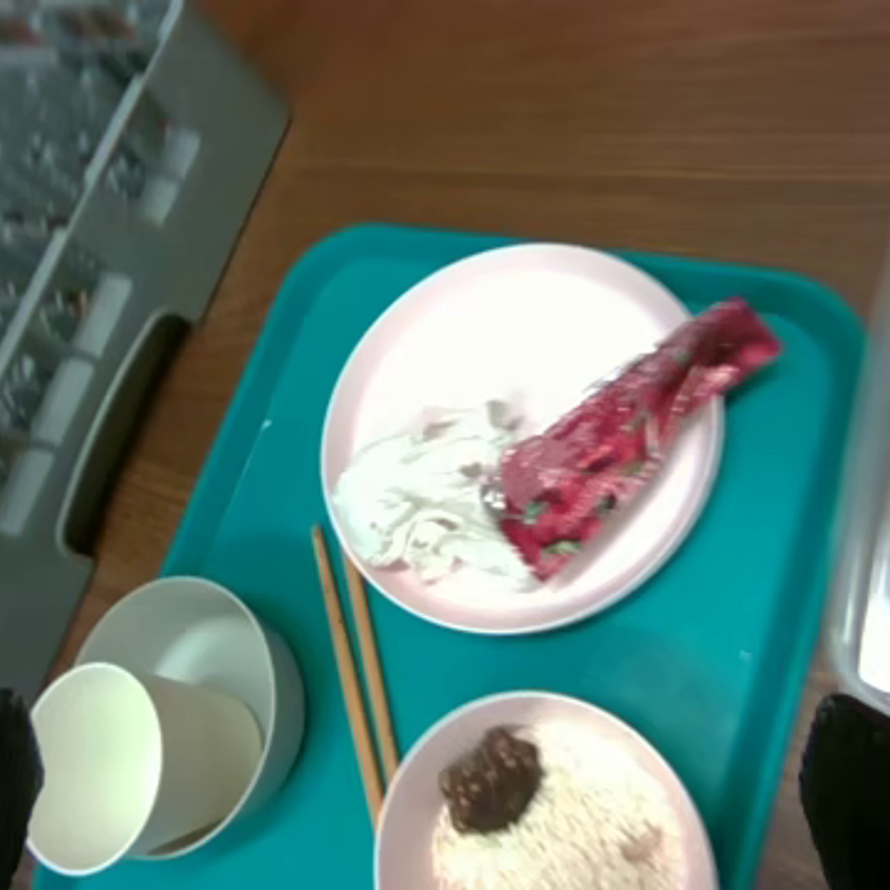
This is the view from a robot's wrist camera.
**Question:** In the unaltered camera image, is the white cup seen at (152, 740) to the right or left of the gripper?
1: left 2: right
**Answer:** 1: left

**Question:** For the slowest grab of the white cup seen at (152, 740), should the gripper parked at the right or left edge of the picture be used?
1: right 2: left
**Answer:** 1: right

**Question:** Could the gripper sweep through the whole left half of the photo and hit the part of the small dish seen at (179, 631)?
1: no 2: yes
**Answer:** 2: yes

